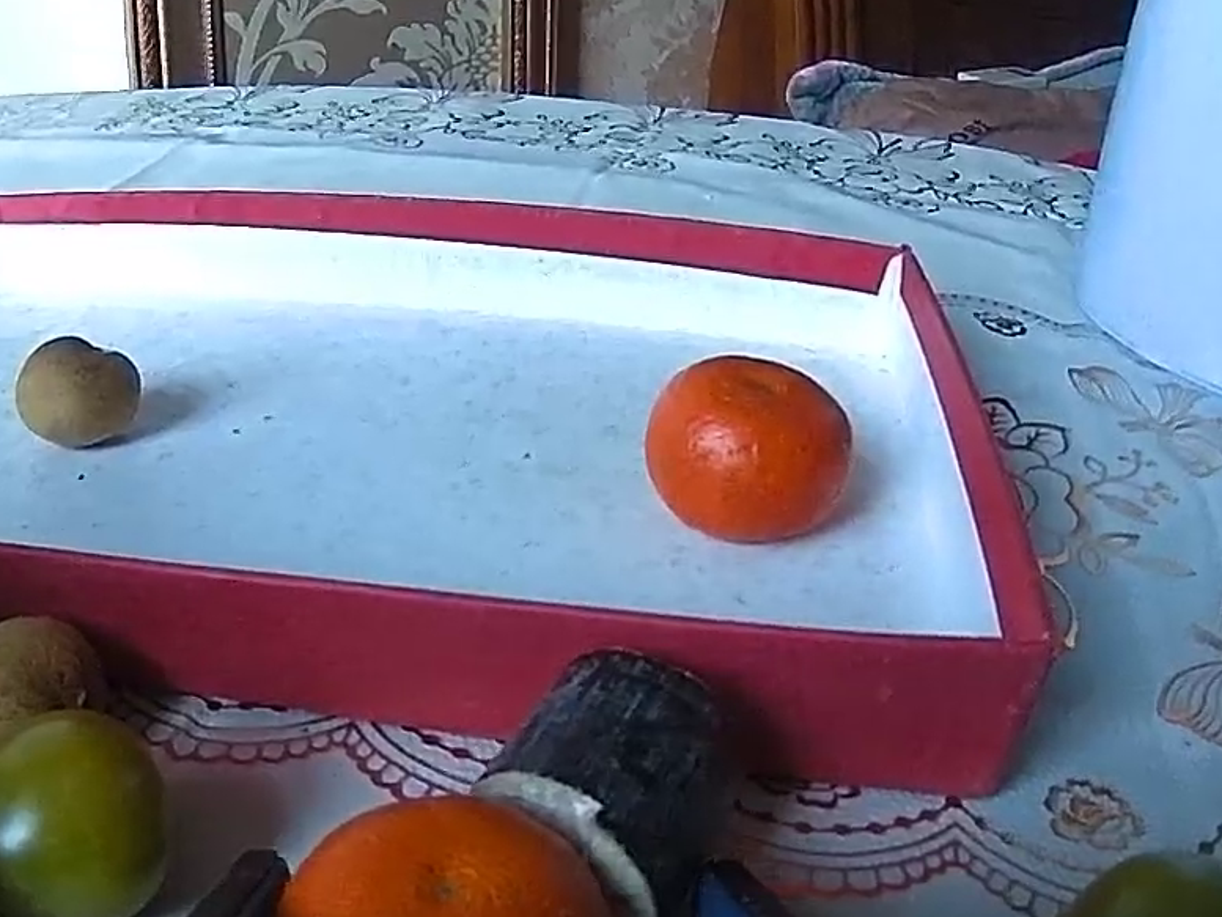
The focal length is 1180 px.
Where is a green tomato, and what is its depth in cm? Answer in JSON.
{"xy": [58, 823], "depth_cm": 14.9}
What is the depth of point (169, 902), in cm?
16.8
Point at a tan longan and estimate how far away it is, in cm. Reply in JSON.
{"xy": [79, 390], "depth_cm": 26.7}
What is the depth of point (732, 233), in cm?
32.1
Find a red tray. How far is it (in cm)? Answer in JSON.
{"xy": [244, 607], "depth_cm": 18.4}
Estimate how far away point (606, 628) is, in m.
0.17
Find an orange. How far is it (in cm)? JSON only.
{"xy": [747, 445], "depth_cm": 23.1}
